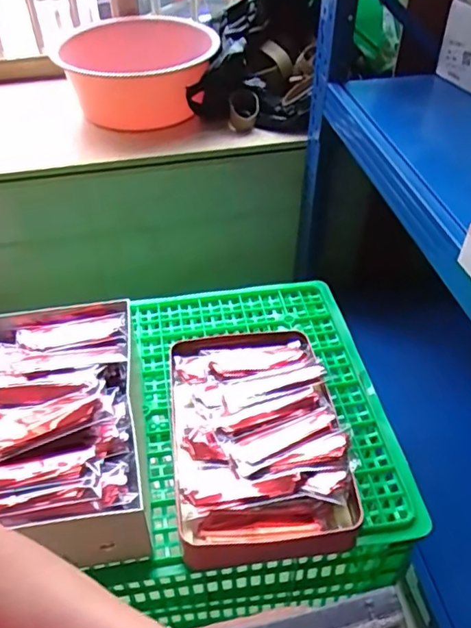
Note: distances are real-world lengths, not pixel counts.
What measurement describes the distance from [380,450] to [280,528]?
0.189 meters

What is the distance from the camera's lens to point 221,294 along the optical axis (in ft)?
3.017

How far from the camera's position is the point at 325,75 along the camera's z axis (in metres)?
0.992

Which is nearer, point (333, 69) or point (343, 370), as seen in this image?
point (343, 370)

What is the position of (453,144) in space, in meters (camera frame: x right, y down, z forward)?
(0.381, -0.296, 0.966)

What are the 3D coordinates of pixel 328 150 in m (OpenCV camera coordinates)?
(0.186, -0.328, 1.094)

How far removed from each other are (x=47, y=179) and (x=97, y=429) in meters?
0.659

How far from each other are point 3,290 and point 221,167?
24.79 inches

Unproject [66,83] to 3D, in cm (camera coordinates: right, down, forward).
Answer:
(-41.1, -56.2, 131.1)

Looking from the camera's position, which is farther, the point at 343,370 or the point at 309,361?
the point at 343,370

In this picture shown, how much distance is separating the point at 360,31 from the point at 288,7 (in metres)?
0.179

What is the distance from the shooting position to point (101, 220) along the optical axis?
1.214 metres

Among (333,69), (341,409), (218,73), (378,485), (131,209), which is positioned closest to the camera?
(378,485)

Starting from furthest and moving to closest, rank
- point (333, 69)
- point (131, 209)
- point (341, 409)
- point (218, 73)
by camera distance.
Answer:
point (131, 209) → point (218, 73) → point (333, 69) → point (341, 409)

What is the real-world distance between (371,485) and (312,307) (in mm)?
321

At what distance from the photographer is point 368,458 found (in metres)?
0.706

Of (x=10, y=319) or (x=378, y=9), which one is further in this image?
(x=378, y=9)

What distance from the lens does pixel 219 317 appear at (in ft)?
2.924

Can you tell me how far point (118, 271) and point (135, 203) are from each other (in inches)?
9.58

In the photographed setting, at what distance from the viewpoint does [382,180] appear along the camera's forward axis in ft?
3.399

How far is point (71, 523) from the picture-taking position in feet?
1.756

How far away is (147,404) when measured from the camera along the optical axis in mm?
773

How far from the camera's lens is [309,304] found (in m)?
0.913
